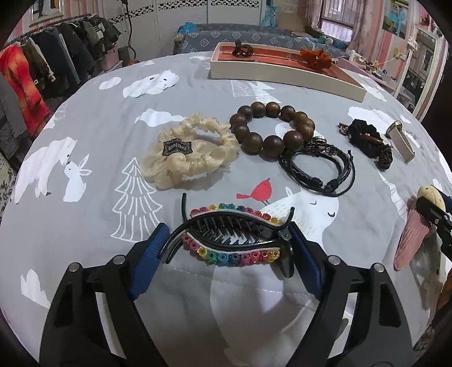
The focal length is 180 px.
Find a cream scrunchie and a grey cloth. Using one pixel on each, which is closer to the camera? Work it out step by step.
Cream scrunchie: at (189, 150), depth ≈ 15.0 cm
Grey cloth: at (93, 118), depth ≈ 20.6 cm
Compare the depths: 15.0 < 20.6
Closer: cream scrunchie
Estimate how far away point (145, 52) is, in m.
2.40
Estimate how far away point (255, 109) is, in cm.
19.5
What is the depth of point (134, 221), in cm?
11.9
